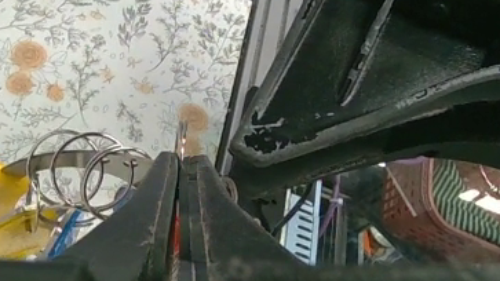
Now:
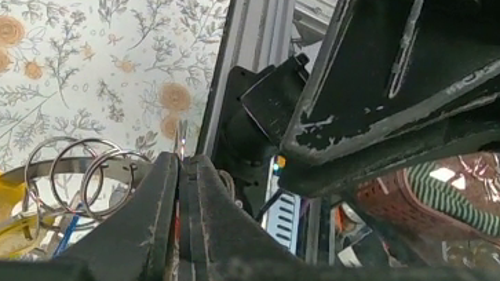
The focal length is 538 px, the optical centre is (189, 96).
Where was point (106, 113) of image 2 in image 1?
[125, 133]
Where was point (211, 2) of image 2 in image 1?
[228, 24]
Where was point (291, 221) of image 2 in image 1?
[310, 239]
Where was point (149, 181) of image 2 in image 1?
on the gripper
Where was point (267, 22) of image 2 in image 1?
hidden
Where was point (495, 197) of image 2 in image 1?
out of view
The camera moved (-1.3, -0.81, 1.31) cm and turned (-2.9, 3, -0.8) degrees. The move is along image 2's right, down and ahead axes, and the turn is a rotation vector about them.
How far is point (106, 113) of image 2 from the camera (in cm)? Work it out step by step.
Match in image 1: (125, 133)
Lens distortion: small
Without the rotation = (125, 133) rotated by (2.9, -3, 0.8) degrees = (96, 105)
Parallax in x = 96 - 106 = -10 px
Pixels from centre = 96 - 189 = -93 px
Depth = (focal length * move right - pixels from centre * move ahead) / parallax = (538 * (-1.3) - (-93) * 1.31) / (-10) = (-699.4 - (-121.83)) / (-10) = -577.57 / (-10) = 57.8 cm
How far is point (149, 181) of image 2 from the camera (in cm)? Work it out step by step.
Match in image 1: it moves with the camera, so can't triangulate
Depth by eye: about 11.6 cm
